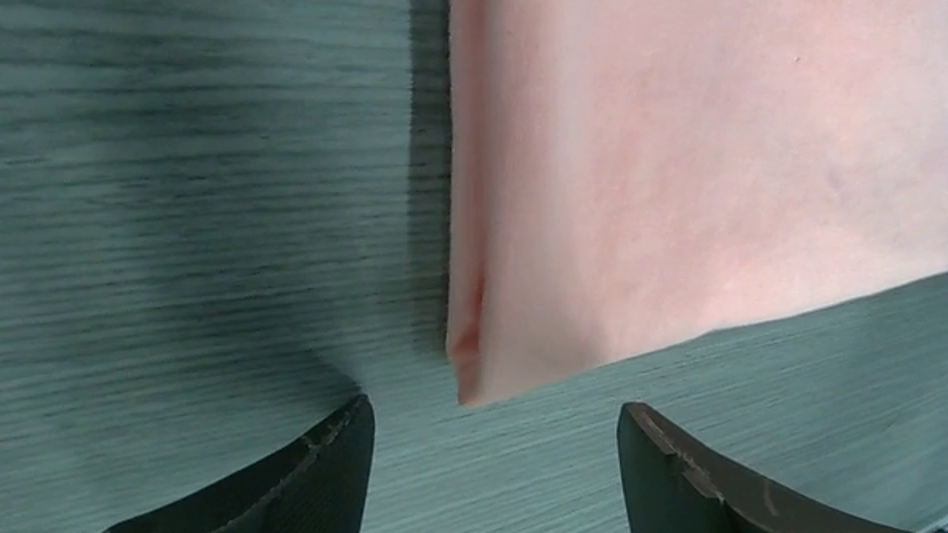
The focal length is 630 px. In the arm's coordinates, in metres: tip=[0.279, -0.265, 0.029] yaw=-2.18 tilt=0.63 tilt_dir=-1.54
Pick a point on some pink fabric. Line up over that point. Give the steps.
Pink fabric: at (710, 140)
Going straight down, the gripper lands at: (481, 394)
Error right in the picture ≈ 0.065 m
Error up in the picture ≈ 0.055 m
Picture right, in the arm's axes = (cos(yaw), sin(yaw)) = (cos(-2.18), sin(-2.18)) = (-0.572, -0.820)
Picture up, in the arm's axes = (-sin(yaw), cos(yaw)) = (0.820, -0.572)
Move = error right · picture right + error up · picture up = 0.065 · (-0.572, -0.820) + 0.055 · (0.820, -0.572) = (0.008, -0.085) m
Goal = tip + move = (0.279, -0.265) + (0.008, -0.085) = (0.287, -0.350) m
Length of the move = √(0.008² + (-0.085)²) = 0.085 m
Already lined up (within 0.02 m)? 0.085 ≥ 0.02, so no
